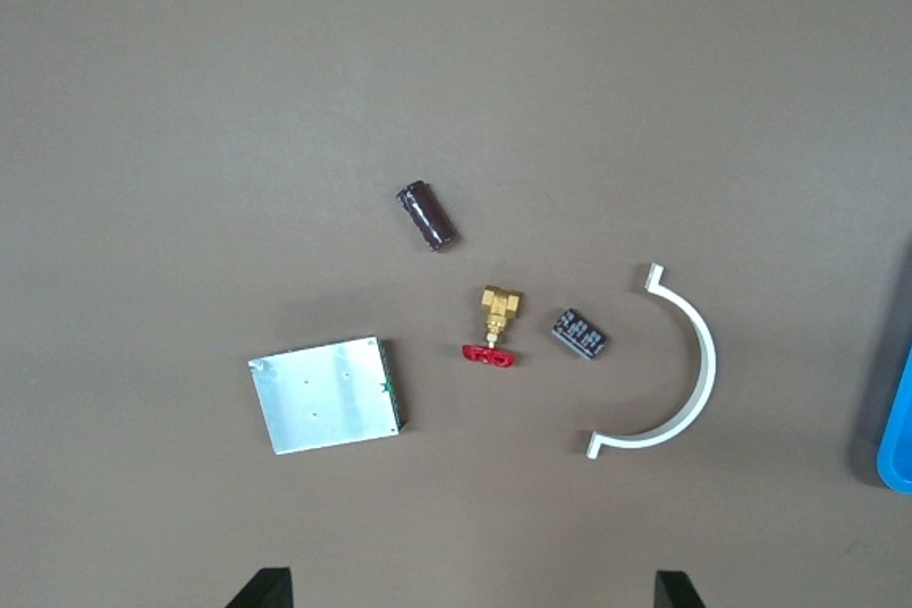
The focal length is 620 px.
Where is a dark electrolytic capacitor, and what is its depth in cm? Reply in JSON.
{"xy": [417, 198], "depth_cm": 56.5}
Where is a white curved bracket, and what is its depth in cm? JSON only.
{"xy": [687, 414], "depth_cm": 59.4}
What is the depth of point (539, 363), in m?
0.616
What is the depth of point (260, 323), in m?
0.620
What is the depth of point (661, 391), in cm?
61.6
